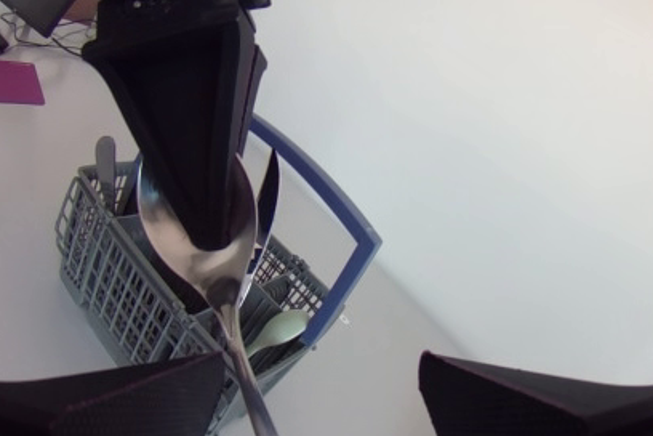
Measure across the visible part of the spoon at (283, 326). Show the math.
True size ≈ 4.2 cm
Endpoints: (256, 338), (309, 317)
Size in pixels = √((309 − 256)² + (338 − 317)²) = 57 px
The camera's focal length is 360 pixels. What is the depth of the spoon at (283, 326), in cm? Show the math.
Depth = focal length × true size ÷ size in pixels = 360 × 4.2 ÷ 57 = 26.5 cm
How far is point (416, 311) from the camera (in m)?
0.731
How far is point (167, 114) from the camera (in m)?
0.100
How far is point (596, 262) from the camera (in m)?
0.575
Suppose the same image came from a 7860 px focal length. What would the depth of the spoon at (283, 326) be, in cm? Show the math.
Depth = focal length × true size ÷ size in pixels = 7860 × 4.2 ÷ 57 = 579.2 cm
